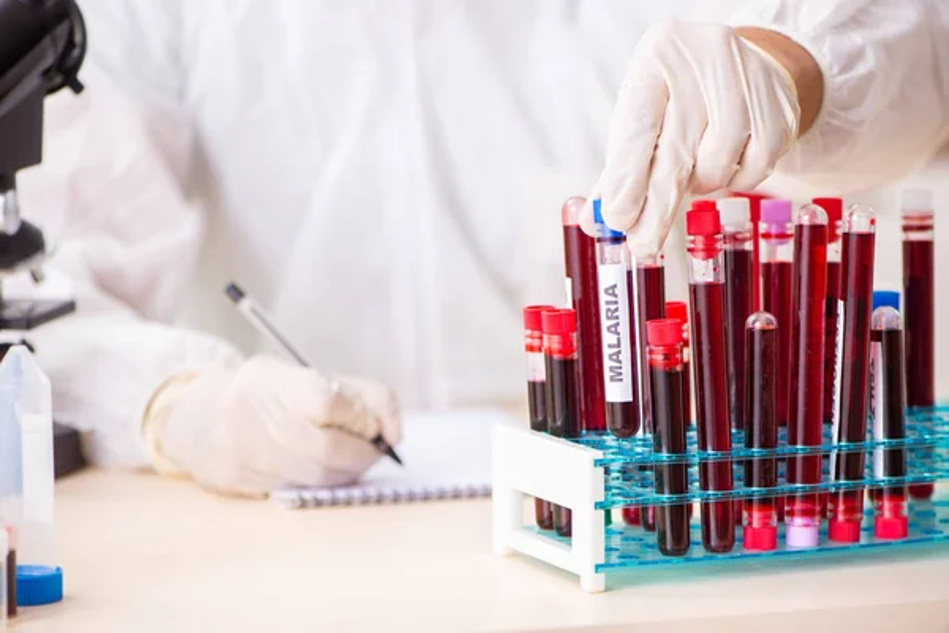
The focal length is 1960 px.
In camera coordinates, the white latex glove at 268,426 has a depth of 104.3 centimetres.
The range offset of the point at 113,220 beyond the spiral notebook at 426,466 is 19.8 centimetres.
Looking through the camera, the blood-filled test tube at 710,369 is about 86.6 centimetres away.
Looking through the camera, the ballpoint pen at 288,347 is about 112.2 centimetres away.
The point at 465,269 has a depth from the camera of 134.4 centimetres.
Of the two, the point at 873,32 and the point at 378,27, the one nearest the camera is the point at 873,32.
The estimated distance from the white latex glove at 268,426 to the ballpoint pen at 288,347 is 8.8 centimetres.
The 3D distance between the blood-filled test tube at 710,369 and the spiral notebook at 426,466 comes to 28.0 centimetres.
